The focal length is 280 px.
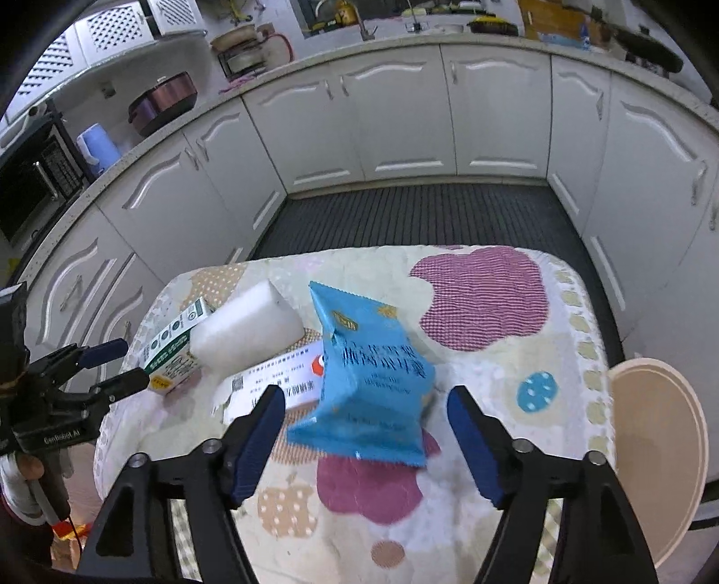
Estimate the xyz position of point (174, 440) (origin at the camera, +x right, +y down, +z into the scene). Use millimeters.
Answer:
(-191, 123, 216)

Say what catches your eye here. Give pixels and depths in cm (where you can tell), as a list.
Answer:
- blue wrapper [369, 382]: 14.5 cm
- table [561, 324]: 18.7 cm
- bin [656, 454]

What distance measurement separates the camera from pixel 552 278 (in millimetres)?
213

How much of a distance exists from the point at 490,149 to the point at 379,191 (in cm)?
59.3

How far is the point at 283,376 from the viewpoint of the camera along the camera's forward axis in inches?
8.02

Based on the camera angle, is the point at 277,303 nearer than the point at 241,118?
Yes

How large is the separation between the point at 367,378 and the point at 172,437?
0.229 meters

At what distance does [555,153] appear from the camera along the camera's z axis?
840mm

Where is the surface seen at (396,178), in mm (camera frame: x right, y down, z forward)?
(170, -701, 1246)

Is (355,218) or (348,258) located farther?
(355,218)

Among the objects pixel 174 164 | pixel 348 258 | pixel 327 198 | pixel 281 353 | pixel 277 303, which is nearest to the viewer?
pixel 277 303

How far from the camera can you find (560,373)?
0.546 ft

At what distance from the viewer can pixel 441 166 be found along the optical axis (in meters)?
1.134

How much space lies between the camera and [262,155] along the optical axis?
3.801ft

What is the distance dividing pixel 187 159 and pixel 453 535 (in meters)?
1.166

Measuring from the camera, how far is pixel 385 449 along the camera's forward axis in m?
0.150

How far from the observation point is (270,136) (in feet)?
3.639

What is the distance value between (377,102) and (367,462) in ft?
4.154
